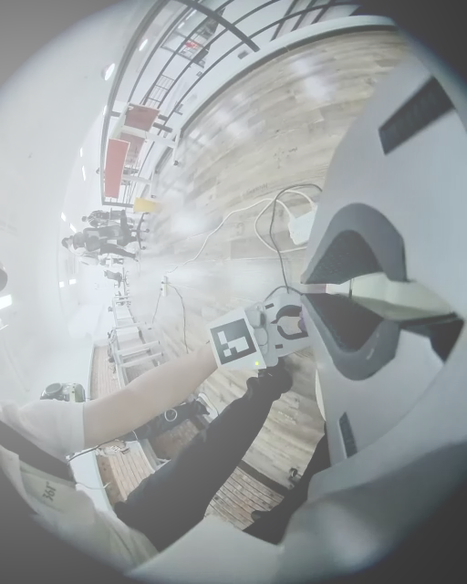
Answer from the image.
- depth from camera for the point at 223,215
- 0.725 m
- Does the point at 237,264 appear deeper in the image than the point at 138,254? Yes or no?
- no
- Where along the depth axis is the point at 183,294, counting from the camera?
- 1.161 m
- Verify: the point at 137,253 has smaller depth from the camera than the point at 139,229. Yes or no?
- no
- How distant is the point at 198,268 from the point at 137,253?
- 2.862 m
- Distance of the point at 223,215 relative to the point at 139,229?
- 2.165 m
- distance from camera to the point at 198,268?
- 0.953 m
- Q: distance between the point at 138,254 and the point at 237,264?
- 3.066 m
